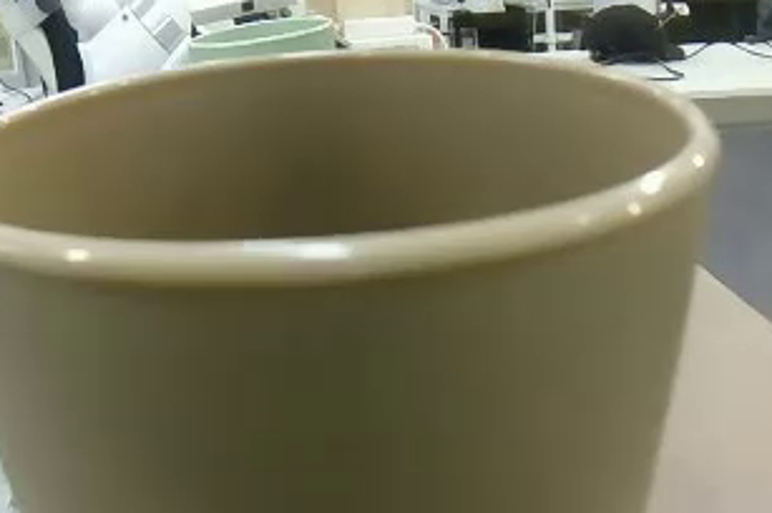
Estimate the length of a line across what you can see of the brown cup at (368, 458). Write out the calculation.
Actual span ~ 5.6 cm
Endpoints: (3, 458), (655, 458)
Span in the image = 655 - 3 = 652 px
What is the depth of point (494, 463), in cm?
6.2
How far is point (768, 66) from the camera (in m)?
1.852
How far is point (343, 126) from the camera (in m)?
0.117
